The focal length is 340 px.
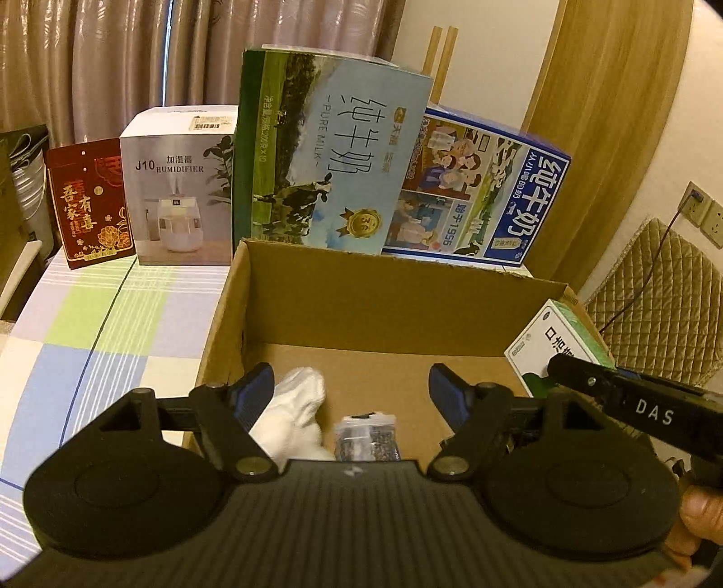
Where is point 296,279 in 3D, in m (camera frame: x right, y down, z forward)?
(-0.049, -0.007, 0.288)

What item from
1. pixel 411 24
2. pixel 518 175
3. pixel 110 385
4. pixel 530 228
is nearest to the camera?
pixel 110 385

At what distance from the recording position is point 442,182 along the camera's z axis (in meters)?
0.45

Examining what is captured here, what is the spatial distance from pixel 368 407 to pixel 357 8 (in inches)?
50.42

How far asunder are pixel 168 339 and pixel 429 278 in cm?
27.6

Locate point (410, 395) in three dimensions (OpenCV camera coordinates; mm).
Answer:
(60, 112, 335)

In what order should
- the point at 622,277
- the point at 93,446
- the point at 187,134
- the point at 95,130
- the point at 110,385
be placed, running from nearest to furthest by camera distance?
the point at 93,446, the point at 110,385, the point at 187,134, the point at 622,277, the point at 95,130

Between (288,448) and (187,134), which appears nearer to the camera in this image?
(288,448)

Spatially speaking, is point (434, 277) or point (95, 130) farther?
point (95, 130)

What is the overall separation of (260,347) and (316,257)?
127 millimetres

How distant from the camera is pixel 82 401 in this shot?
23.8 centimetres

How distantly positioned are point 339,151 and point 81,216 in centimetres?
33.5

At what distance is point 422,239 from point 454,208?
6.9cm

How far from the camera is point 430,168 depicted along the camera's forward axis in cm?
43.2

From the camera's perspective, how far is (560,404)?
78mm

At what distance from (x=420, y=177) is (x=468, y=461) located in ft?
1.40

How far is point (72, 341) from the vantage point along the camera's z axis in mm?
279

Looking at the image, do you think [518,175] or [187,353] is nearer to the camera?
[187,353]

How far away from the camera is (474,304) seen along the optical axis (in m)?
0.32

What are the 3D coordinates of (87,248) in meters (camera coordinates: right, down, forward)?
(-0.353, -0.052, 0.344)

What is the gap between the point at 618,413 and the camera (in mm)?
112

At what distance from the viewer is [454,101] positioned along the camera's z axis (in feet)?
2.31

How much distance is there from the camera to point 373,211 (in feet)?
1.38
